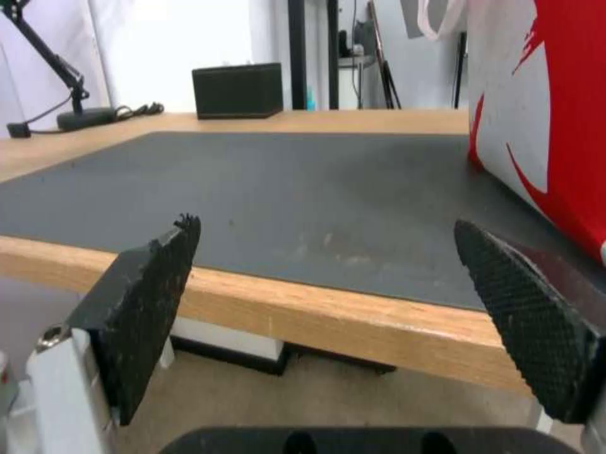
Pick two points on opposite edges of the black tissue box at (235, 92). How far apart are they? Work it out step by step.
Physical span: about 22.7 cm
Endpoints: (195, 95), (282, 89)
Apparent span = sqrt((282 - 195)^2 + (95 - 89)^2) = 87 px
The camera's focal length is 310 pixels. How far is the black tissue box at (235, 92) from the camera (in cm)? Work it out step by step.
Depth = focal length * physical span / apparent span = 310 * 22.7 / 87 = 80.9 cm
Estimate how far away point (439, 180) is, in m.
0.358
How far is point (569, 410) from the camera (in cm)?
7.4
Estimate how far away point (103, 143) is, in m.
0.656
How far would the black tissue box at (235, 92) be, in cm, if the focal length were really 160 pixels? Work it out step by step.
Depth = focal length * physical span / apparent span = 160 * 22.7 / 87 = 41.7 cm
